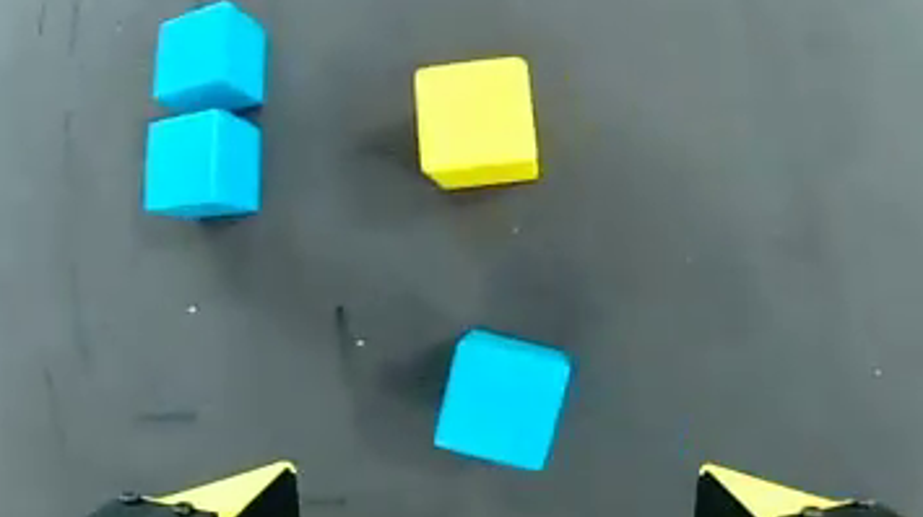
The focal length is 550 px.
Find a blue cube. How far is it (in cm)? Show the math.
Location: (503, 406)
Edges: (488, 458), (518, 342)
Apparent size = sqrt((518 - 488)^2 + (458 - 342)^2) = 120 px
Actual size ≈ 3.2 cm
Distance = focal length * actual size / apparent size = 550 * 3.2 / 120 = 14.7 cm
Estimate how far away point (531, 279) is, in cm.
16.9
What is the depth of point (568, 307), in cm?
16.7
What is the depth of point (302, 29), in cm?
17.8
